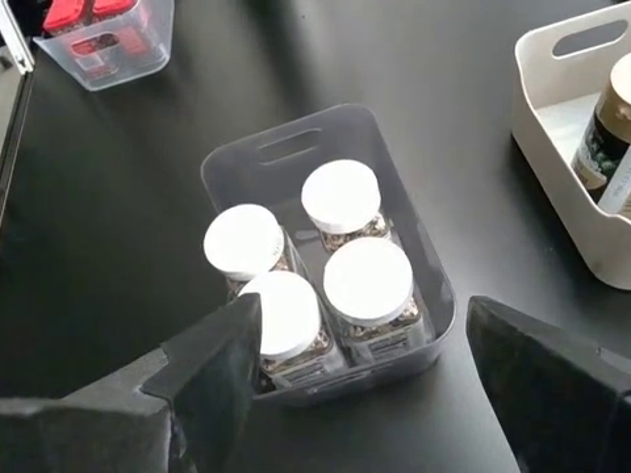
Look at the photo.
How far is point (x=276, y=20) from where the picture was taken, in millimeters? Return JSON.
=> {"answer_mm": 559}
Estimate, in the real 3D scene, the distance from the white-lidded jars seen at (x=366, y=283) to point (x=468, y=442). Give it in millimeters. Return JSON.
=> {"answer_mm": 135}
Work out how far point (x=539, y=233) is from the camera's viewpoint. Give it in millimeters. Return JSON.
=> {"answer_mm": 319}
